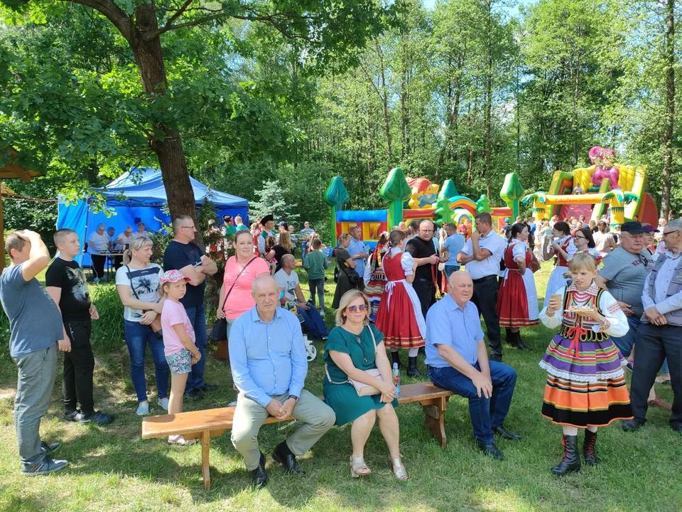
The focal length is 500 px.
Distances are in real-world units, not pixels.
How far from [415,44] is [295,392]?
26203 millimetres

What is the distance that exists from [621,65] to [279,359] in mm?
19826

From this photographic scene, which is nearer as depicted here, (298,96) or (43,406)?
(43,406)

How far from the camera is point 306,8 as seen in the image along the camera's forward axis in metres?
6.02

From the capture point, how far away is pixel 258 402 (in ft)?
10.9

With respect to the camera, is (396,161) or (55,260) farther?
(396,161)

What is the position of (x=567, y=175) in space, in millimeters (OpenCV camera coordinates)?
(9713, -3461, 21250)

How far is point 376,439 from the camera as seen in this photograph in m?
3.97

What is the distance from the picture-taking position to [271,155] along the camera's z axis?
6023 millimetres

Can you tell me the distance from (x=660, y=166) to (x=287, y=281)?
17759 millimetres

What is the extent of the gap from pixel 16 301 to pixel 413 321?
3.65 m

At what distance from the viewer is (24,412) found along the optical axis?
3.42 metres

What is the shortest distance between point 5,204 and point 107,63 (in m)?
10.5

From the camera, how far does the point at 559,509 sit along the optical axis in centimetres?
304

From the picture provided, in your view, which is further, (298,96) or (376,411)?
(298,96)

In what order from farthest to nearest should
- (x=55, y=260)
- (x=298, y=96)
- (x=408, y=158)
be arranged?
1. (x=408, y=158)
2. (x=298, y=96)
3. (x=55, y=260)

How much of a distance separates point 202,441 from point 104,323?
3276 mm

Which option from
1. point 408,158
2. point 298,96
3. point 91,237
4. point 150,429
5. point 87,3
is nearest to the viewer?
point 150,429

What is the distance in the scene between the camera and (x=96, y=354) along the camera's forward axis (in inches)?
222

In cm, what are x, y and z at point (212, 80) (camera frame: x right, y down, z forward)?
(-131, -178, 502)

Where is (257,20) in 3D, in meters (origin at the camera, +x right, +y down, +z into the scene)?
(-1.08, -3.04, 6.41)

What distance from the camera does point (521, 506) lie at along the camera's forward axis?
3.08m

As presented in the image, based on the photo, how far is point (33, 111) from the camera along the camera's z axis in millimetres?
4188
